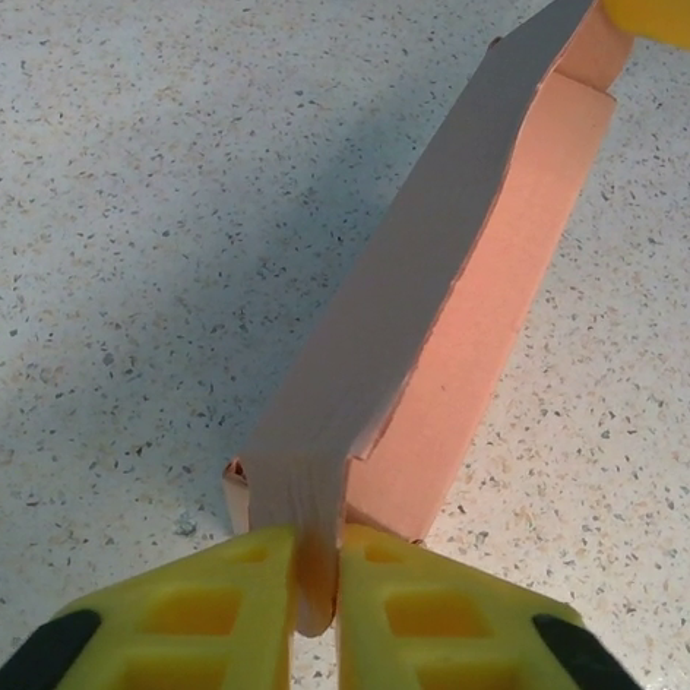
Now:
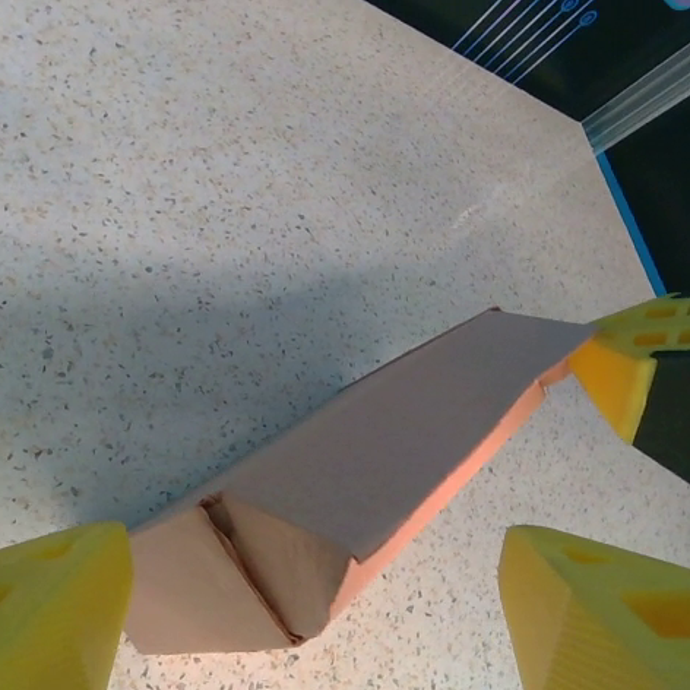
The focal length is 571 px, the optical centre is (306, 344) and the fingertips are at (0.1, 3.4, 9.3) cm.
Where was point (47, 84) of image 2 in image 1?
out of view
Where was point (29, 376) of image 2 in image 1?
[101, 387]
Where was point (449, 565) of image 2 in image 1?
[638, 368]
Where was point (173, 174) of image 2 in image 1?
[148, 131]
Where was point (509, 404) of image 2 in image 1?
[513, 138]
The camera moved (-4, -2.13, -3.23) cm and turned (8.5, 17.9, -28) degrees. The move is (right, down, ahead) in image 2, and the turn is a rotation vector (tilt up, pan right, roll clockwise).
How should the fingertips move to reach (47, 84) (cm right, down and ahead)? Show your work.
In image 1: out of view, so can't triangulate
Estimated depth ≈ 26.8 cm
Right of the camera ≈ -12.3 cm
Down from the camera ≈ -12.4 cm
Offset = (right, down, depth) − fingertips = (-12.3, -12.4, 26.8) − (0.1, 3.4, 9.3) = (-12.4, -15.8, 17.5) cm
If I closed now, would that point be between the fingertips? no
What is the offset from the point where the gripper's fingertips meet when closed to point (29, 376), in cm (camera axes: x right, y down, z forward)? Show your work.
In image 1: (101, 387)
Lens distortion: small
With the camera's turn undone = (101, 387) rotated by (-8.5, -17.9, 28) degrees = (-148, 315)
Disparity in x = -148 − 29 = -177 px
Pixels from centre = -148 − 306 = -454 px
Depth = (focal length × move right − pixels from centre × move ahead) / disparity = (571 × (-4) − (-454) × (-3.23)) / (-177) = (-2284 − 1466.42) / (-177) = -3750.42 / (-177) = 21.2 cm
Right of the camera = (x − centre x) × depth / focal length = (29 − 306) × 21.2 / 571 = -10.3 cm
Down from the camera = (y − centre y) × depth / focal length = (376 − 344) × 21.2 / 571 = 1.2 cm
Offset = (right, down, depth) − fingertips = (-10.3, 1.2, 21.2) − (0.1, 3.4, 9.3) = (-10.4, -2.2, 11.9) cm
If I closed now, would that point be between the fingertips? no
